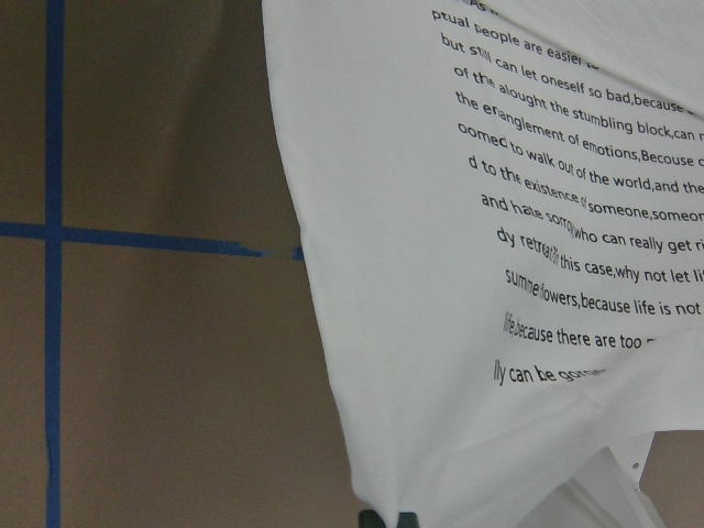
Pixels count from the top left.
the point at [211, 331] camera depth: 37.5 cm
distance camera to the point at [199, 441]: 39.3 cm
more distant: the point at [96, 189] or the point at [284, 501]: the point at [284, 501]
the point at [211, 331] → the point at [284, 501] length: 16.0 cm
extra camera distance the point at [183, 454] compared to the point at [10, 286]: 5.5 cm
the point at [183, 454] distance from the point at [10, 286]: 17.2 cm
depth to the point at [235, 40]: 32.9 cm
